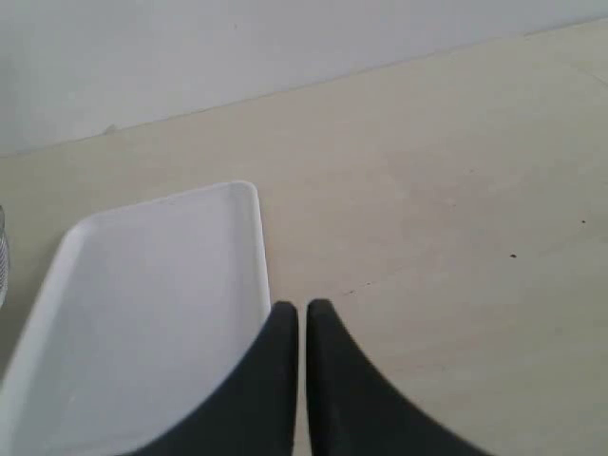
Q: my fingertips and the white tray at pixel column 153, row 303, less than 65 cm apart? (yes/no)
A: Yes.
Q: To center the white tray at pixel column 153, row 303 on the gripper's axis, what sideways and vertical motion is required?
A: 11.8 cm left, 13.6 cm down.
